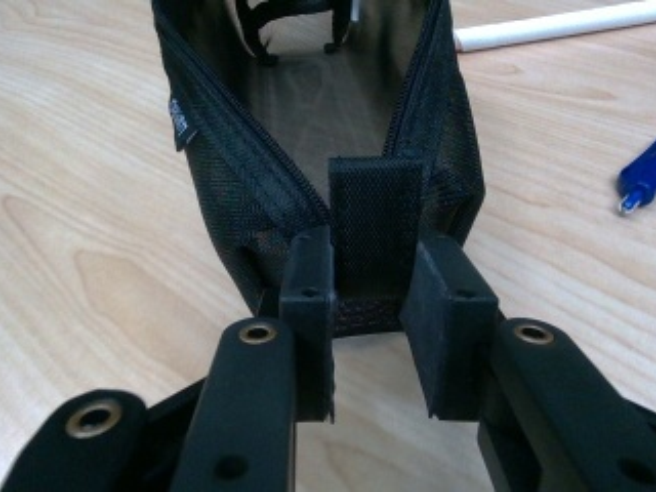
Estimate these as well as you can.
From where the picture was taken, the spot at 128,95 is about 0.26 metres away.
The depth of the spot at 644,23 is 0.27 metres.
Between the spot at 240,220 and the spot at 267,347, the lens is nearest to the spot at 267,347.
The distance of the spot at 644,23 from the spot at 240,220 is about 0.30 metres.
A straight line from the spot at 267,347 to the spot at 478,261 would be 0.12 metres long.
